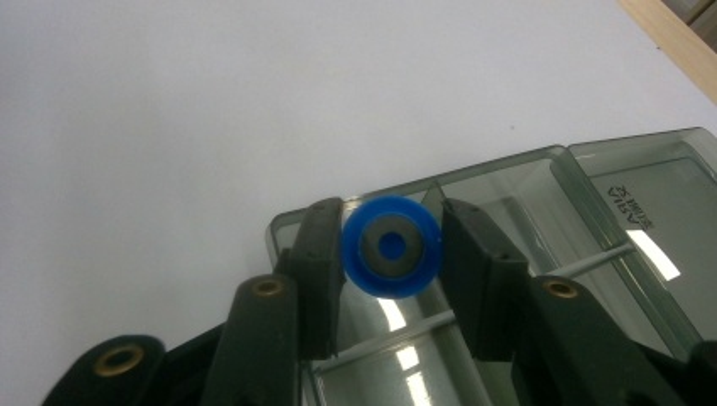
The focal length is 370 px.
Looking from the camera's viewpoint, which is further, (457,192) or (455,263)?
(457,192)

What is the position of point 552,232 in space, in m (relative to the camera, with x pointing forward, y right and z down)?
(0.184, 0.098, 0.015)

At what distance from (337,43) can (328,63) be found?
0.02 metres

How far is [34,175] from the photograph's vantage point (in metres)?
0.16

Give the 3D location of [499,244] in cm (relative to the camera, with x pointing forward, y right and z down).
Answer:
(7.3, 2.8, 0.8)

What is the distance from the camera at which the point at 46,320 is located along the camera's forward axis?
0.449ft

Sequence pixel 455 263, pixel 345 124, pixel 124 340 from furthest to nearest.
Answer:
pixel 345 124 → pixel 455 263 → pixel 124 340

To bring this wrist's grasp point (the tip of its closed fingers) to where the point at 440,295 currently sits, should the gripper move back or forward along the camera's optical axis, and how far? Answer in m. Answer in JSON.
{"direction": "forward", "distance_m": 0.050}

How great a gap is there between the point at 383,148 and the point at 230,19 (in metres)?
0.13

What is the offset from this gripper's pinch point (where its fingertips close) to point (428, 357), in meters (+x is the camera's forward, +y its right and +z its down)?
(0.037, 0.020, 0.056)

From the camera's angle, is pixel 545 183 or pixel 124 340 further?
pixel 545 183

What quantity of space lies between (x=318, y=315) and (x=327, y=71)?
0.18 m

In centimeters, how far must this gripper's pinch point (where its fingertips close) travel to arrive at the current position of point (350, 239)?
2.8

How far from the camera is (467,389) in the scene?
0.14 m

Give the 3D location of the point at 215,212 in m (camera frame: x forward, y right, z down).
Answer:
(0.167, -0.065, 0.004)

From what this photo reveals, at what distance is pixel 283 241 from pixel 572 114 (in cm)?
21.0

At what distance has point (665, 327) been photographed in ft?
0.45

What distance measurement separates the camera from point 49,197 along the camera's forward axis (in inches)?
6.25

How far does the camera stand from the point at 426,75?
0.748ft

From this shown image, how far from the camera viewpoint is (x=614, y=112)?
0.775ft

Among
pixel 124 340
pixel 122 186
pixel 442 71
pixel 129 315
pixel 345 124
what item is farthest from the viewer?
pixel 442 71

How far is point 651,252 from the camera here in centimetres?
18.7

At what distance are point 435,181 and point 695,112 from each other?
0.23m

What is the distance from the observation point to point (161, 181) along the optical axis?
0.17 m

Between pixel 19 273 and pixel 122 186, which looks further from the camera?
pixel 122 186

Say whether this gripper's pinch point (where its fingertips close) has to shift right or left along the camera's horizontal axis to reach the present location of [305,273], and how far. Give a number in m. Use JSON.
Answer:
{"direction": "left", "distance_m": 0.019}

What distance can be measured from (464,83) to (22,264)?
0.24m
